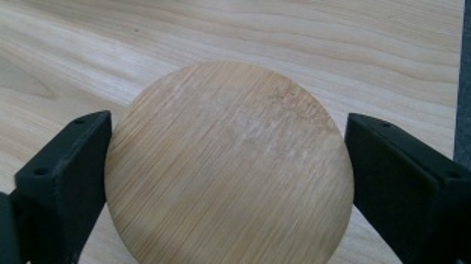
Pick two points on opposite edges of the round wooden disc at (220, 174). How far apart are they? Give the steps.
True span: about 6.3 cm
Edge pixels: (106, 174), (350, 174)
Span in the image = 350 - 106 = 244 px
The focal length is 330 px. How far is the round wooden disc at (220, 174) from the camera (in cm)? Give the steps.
Distance = focal length * true span / span in the image = 330 * 6.3 / 244 = 8.5 cm
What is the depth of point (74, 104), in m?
0.200
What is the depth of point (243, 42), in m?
0.221
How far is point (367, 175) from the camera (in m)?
0.083
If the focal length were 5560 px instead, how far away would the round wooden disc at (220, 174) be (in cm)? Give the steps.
Distance = focal length * true span / span in the image = 5560 * 6.3 / 244 = 143.6 cm
